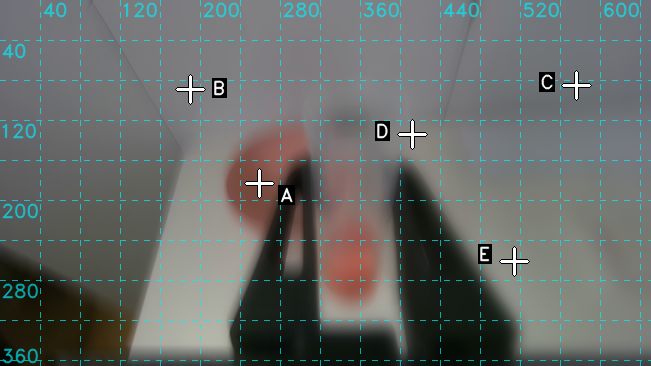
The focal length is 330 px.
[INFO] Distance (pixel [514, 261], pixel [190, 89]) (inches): 17
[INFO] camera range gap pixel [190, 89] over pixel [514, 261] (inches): 3
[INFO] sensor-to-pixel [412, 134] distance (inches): 19
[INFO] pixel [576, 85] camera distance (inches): 18
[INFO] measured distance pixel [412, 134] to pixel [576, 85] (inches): 9
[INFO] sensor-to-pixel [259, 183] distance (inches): 16
